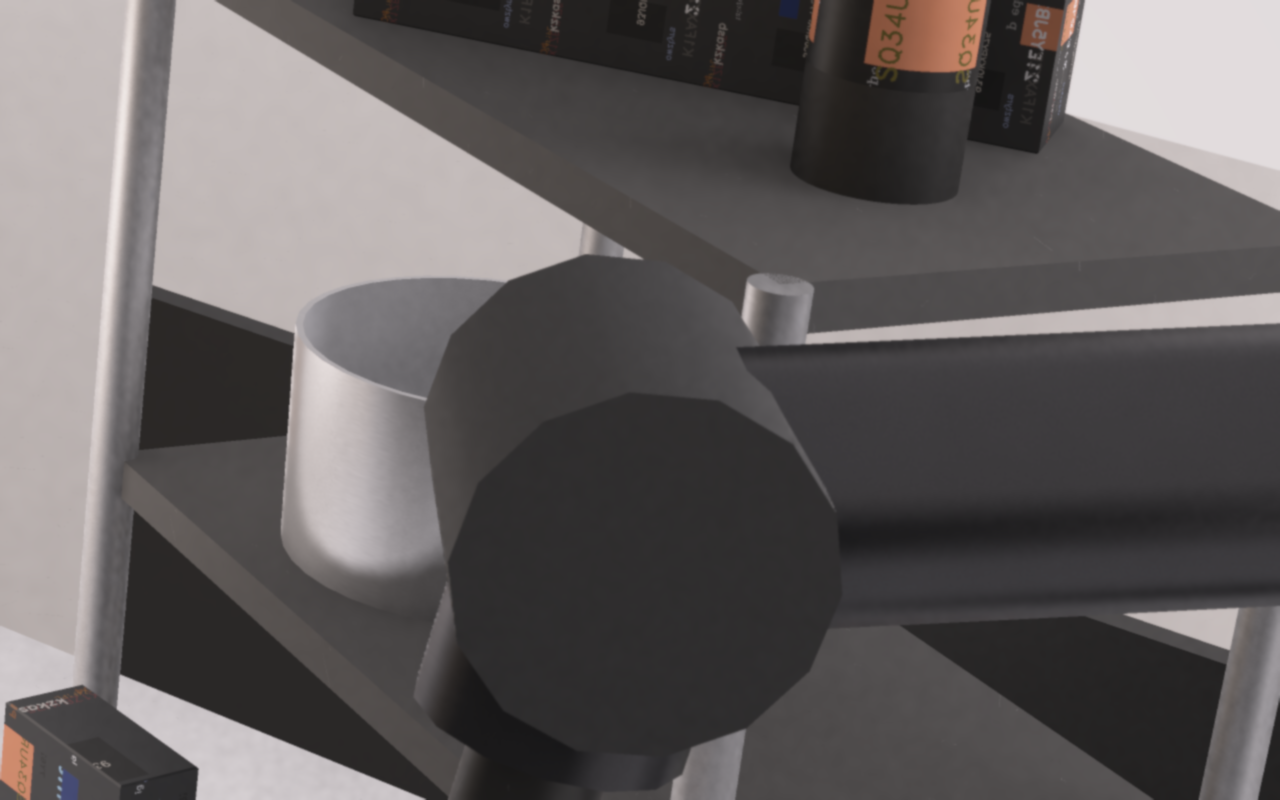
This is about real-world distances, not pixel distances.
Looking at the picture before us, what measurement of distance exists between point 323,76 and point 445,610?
4.892m

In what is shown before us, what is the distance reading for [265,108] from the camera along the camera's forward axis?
5.505 metres

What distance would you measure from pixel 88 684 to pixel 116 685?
0.014m

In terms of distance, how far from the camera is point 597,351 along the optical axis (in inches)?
34.48

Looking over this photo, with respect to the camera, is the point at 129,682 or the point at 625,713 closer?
the point at 625,713

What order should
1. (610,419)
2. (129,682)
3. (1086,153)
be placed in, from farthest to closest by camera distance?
(129,682) → (1086,153) → (610,419)

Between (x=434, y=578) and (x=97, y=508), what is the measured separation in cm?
20.8

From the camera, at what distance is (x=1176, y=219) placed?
1.180m

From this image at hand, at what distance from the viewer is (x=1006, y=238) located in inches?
44.51

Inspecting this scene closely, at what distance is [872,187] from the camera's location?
3.772 ft

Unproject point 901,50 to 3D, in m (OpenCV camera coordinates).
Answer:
(0.089, -0.118, 1.133)

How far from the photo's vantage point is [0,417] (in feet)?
13.339

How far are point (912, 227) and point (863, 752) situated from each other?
0.852ft

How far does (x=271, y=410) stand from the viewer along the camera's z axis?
83.67 inches

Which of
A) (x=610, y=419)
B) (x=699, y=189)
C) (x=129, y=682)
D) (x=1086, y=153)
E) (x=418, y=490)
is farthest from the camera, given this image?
(x=129, y=682)

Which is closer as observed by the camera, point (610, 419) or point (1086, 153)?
point (610, 419)

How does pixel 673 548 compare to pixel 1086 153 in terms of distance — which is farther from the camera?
pixel 1086 153

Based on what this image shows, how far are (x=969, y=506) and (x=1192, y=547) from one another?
0.062 meters

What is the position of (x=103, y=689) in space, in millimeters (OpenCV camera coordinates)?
(-244, 132, 1520)

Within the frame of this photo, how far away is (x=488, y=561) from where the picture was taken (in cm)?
85.5

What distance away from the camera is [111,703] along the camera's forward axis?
1.526 meters

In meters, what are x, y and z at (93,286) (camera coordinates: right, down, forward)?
(-0.746, -0.155, 4.562)

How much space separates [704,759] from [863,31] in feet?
0.827
